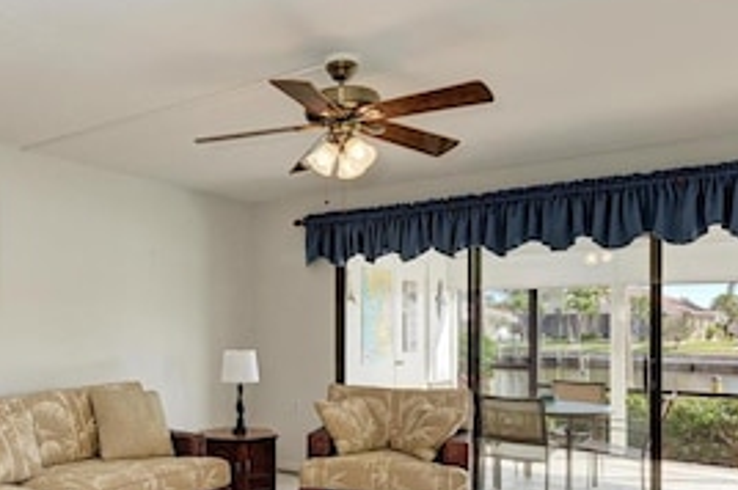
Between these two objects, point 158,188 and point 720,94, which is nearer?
point 720,94

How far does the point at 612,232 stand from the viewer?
4840mm

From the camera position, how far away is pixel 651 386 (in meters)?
4.87

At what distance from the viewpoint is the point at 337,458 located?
4.42 metres

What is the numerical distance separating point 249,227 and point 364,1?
402 cm

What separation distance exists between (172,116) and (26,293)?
1.61 meters

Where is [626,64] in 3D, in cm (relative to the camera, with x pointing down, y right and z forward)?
(-76, 108, 342)

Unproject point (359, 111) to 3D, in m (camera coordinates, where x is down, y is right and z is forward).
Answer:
(-0.50, -0.06, 2.87)

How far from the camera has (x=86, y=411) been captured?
4237 millimetres

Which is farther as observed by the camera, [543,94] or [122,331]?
[122,331]

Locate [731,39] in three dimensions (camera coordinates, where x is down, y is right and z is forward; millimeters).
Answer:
(-786, 1400, 3209)

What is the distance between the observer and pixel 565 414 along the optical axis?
207 inches

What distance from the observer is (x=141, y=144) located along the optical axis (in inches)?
172

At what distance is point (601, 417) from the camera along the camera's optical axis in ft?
17.0

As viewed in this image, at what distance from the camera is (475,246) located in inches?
210

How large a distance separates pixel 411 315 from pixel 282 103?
3404 mm

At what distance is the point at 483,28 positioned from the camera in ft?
9.62

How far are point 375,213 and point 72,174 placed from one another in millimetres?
2311

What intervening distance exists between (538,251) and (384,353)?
5.83 ft

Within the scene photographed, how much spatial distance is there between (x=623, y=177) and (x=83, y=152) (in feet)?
11.3

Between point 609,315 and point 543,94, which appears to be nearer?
point 543,94

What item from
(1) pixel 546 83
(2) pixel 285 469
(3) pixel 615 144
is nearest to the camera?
(1) pixel 546 83

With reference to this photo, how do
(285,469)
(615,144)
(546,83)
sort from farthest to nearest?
1. (285,469)
2. (615,144)
3. (546,83)
